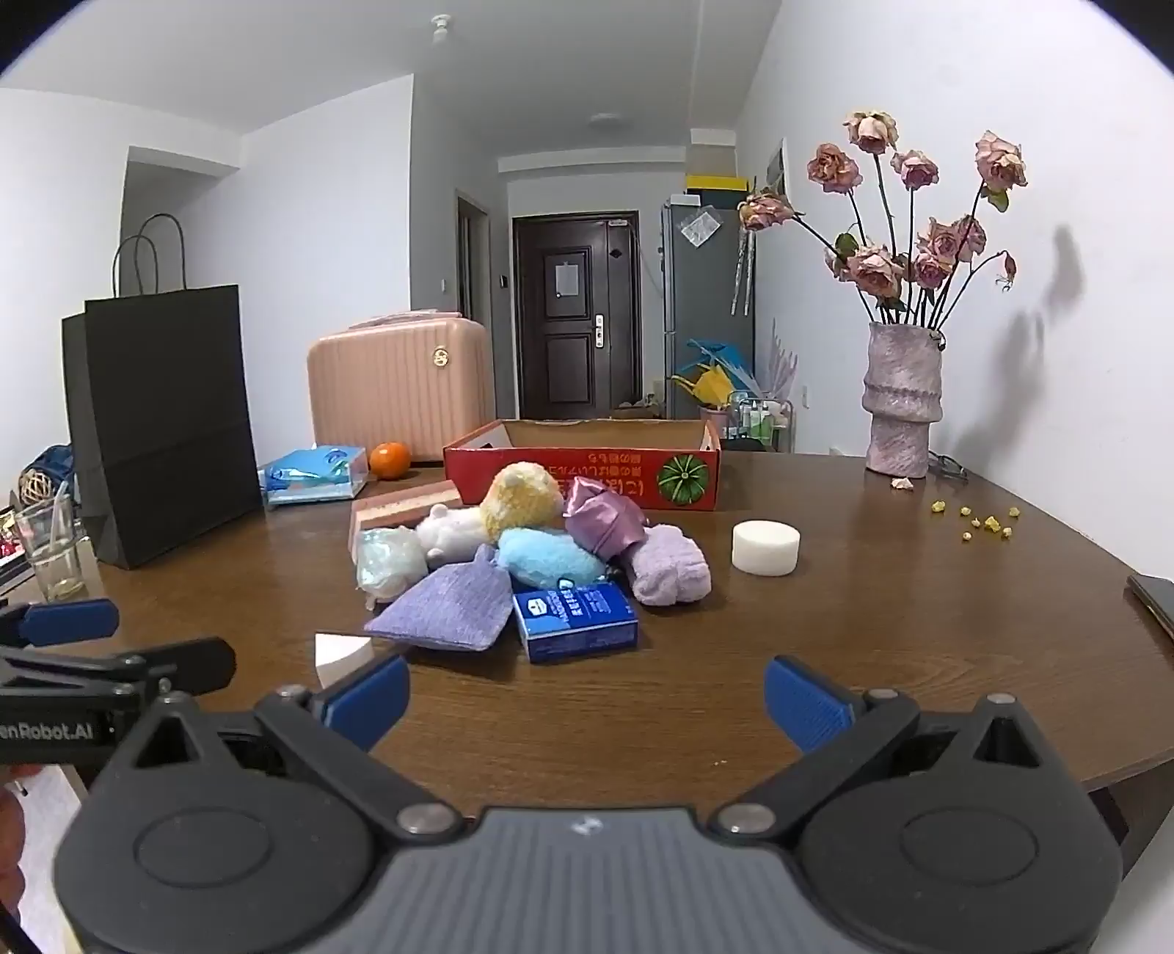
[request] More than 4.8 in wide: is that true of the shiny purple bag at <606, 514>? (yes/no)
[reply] No.
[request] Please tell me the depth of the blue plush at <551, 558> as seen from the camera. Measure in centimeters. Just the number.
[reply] 40.3
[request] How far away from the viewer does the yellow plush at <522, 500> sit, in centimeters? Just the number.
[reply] 43.5
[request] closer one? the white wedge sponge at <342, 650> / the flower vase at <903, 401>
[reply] white wedge sponge
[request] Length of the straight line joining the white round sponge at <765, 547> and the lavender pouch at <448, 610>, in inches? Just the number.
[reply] 10.4
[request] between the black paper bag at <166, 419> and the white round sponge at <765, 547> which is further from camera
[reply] black paper bag
